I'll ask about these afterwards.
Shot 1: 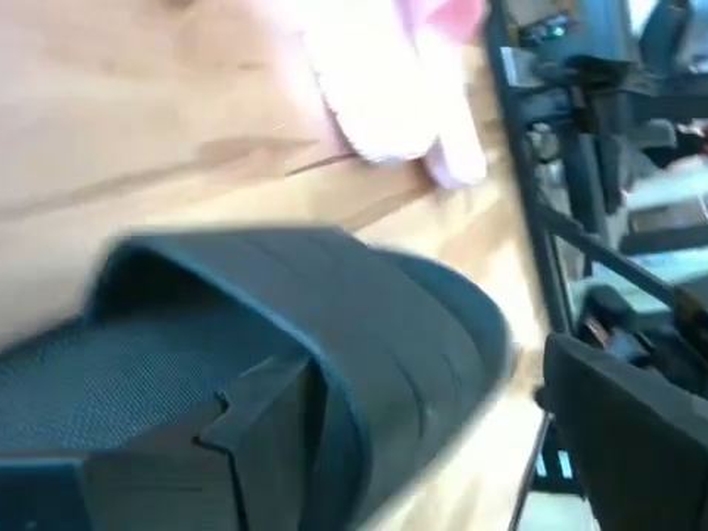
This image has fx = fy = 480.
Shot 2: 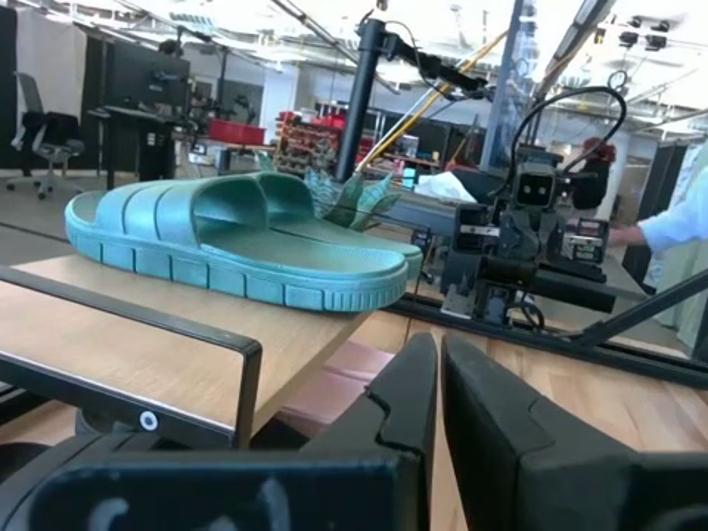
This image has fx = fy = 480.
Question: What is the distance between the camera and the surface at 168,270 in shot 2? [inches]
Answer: About 13.5 in.

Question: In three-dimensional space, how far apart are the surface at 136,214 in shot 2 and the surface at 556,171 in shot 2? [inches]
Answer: About 19.0 in.

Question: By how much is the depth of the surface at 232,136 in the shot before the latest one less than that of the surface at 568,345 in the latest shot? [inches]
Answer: 17.1 in.

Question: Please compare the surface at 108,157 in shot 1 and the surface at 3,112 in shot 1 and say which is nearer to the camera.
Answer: The surface at 3,112 in shot 1.

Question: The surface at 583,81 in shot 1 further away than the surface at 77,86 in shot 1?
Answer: Yes.

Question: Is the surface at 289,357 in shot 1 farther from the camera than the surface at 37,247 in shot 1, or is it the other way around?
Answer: The surface at 37,247 in shot 1.

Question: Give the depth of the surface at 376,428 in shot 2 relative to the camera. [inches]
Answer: About 2.5 in.

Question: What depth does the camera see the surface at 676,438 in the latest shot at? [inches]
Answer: About 18.9 in.

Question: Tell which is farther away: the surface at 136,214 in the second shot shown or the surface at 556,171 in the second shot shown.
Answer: The surface at 556,171 in the second shot shown.

